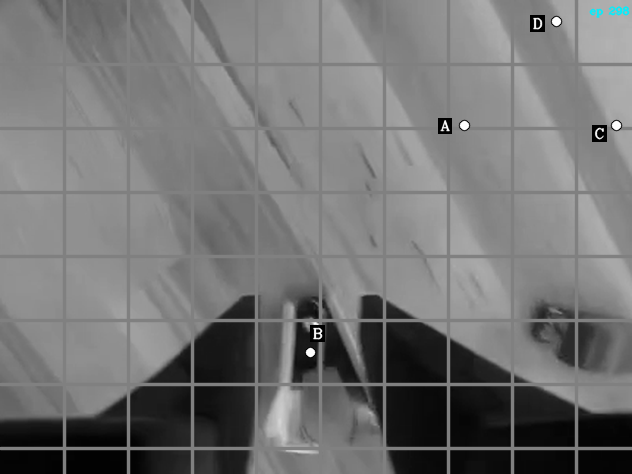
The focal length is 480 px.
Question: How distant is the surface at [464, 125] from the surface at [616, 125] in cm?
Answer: roughly 5.4 cm

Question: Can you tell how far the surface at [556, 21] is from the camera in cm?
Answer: roughly 17.1 cm

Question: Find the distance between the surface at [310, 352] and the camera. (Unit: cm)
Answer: roughly 17.5 cm

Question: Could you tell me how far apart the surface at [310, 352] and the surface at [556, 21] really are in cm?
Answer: roughly 14.4 cm

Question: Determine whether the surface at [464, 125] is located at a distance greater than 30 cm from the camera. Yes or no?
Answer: no

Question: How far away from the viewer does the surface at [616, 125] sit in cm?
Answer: roughly 17.8 cm

